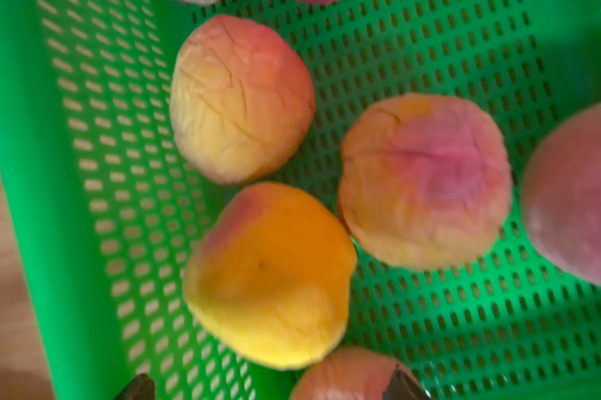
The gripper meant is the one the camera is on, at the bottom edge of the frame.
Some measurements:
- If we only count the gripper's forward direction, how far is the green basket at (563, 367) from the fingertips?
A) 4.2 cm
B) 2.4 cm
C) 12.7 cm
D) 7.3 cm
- A)
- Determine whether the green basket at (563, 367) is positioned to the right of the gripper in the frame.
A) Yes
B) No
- A)
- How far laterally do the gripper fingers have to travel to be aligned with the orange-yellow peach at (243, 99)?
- left by 1.2 cm
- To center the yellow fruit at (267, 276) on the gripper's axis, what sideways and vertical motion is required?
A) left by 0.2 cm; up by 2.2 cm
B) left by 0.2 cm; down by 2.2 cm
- A)
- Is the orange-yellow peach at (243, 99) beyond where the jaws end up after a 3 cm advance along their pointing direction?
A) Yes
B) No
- A)
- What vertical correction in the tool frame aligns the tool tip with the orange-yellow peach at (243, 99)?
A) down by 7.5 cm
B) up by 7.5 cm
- B)
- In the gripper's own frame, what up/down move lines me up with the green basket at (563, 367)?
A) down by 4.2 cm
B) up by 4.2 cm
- A)
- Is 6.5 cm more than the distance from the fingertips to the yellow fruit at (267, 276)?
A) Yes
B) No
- A)
